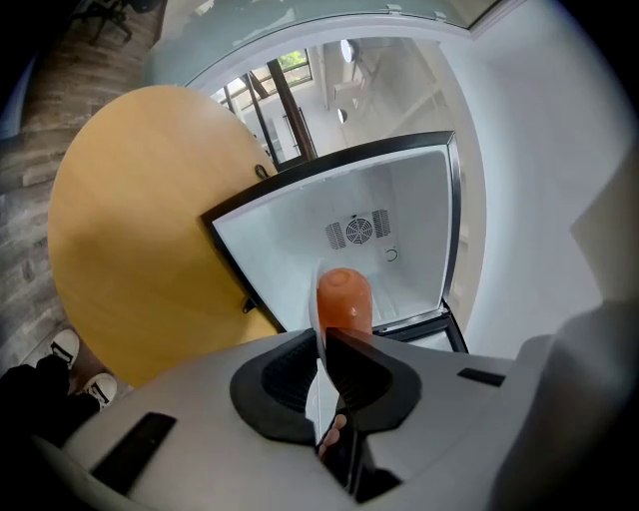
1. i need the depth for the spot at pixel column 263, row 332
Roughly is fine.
Maybe 36 centimetres.
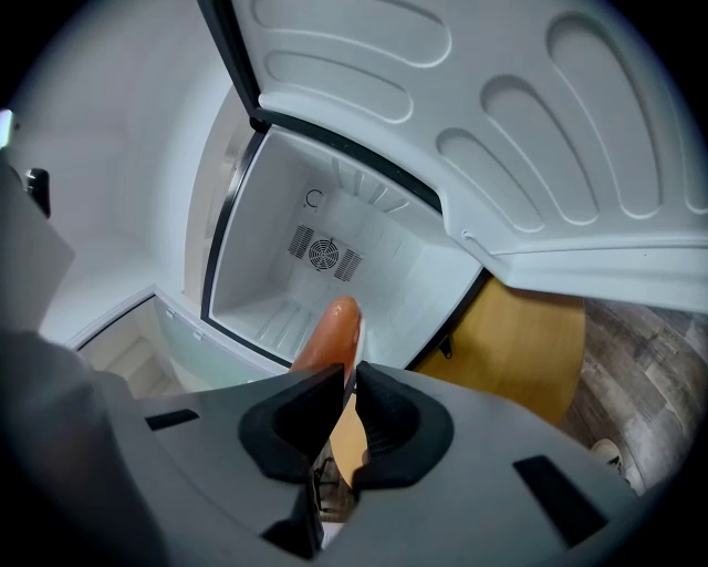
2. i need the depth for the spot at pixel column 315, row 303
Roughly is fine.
Maybe 50 centimetres.
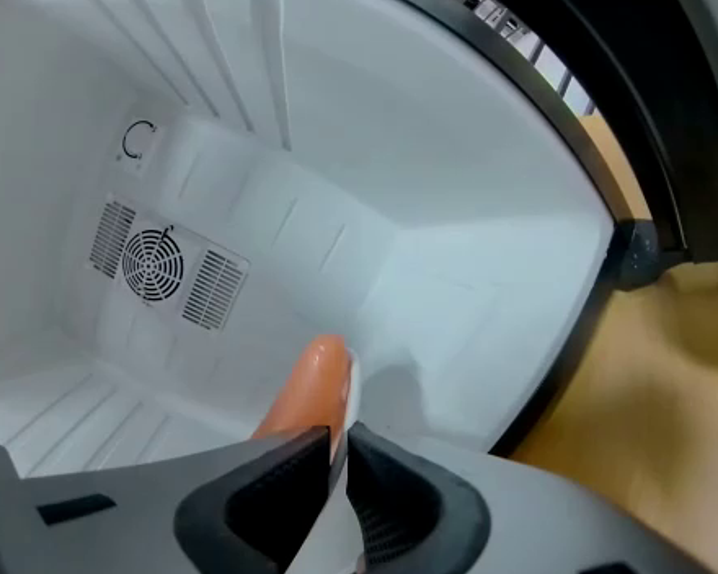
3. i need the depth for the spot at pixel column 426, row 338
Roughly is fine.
Maybe 17 centimetres.
